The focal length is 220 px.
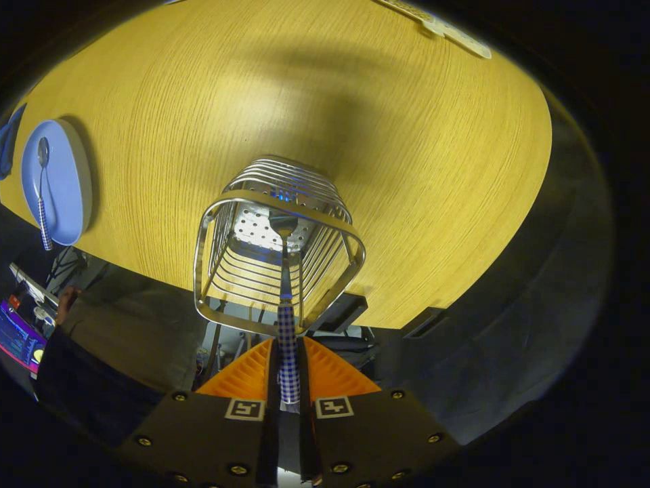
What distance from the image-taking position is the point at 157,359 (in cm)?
25.7

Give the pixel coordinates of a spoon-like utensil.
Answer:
(44, 154)

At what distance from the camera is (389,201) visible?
0.200 m

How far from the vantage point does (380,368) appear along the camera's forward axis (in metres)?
0.778

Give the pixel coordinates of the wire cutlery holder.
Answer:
(250, 197)

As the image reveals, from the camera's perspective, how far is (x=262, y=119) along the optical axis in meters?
0.145

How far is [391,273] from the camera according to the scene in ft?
0.837

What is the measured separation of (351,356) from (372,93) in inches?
38.78

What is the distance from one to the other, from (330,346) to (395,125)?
0.929 meters

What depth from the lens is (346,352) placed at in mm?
848

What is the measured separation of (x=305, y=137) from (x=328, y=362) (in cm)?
17.9

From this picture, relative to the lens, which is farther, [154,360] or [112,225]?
[154,360]

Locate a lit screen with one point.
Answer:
(16, 335)

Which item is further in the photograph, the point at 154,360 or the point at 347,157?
the point at 154,360

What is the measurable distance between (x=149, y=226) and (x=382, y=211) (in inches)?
9.76

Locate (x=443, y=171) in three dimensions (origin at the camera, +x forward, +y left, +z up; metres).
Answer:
(0.182, -0.116, 0.080)

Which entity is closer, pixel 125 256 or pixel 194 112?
pixel 194 112

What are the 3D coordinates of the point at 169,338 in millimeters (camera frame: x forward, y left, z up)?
(312, 291, -209)

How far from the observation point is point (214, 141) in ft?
0.497

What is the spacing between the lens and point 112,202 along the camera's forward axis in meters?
0.161

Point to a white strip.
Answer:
(449, 32)
